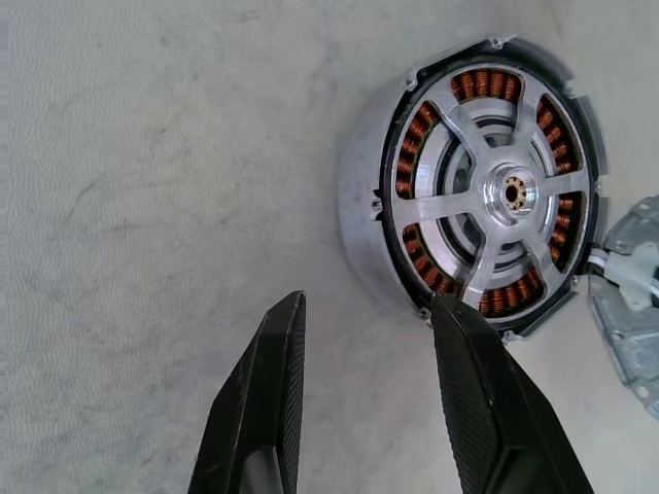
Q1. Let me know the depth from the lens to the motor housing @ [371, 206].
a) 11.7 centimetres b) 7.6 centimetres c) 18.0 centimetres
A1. a) 11.7 centimetres

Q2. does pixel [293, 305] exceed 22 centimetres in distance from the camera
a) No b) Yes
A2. a) No

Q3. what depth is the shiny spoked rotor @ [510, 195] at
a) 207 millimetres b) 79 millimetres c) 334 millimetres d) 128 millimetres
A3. d) 128 millimetres

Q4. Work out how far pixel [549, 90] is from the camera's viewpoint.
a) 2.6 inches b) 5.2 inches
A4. b) 5.2 inches

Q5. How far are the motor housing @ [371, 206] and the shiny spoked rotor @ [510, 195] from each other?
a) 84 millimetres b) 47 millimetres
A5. b) 47 millimetres

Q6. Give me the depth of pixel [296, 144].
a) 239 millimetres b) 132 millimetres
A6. b) 132 millimetres

